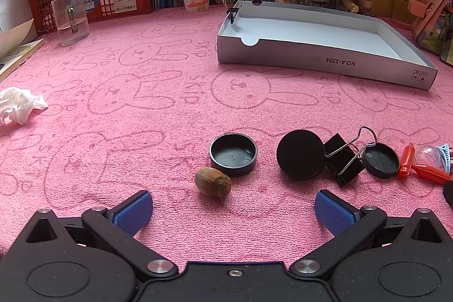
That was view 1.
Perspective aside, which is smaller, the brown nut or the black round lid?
brown nut
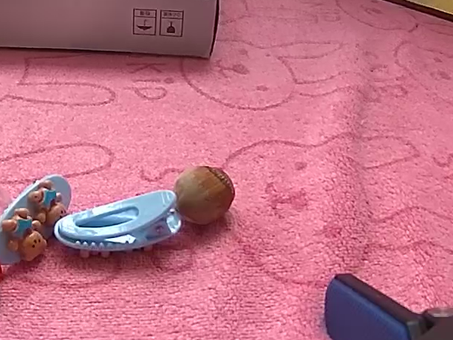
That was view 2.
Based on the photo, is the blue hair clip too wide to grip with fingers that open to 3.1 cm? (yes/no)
No.
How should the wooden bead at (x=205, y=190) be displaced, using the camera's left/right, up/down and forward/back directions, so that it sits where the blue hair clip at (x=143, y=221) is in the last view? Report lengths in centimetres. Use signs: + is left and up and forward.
[2.0, -0.9, -1.0]
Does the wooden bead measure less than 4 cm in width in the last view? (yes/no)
Yes.
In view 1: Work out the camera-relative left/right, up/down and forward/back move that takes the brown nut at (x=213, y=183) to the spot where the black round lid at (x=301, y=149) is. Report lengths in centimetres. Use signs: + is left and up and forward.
[-5.7, 1.9, 1.5]
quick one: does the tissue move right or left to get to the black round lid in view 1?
right
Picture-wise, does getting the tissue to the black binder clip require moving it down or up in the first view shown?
down
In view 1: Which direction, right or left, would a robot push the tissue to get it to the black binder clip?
right
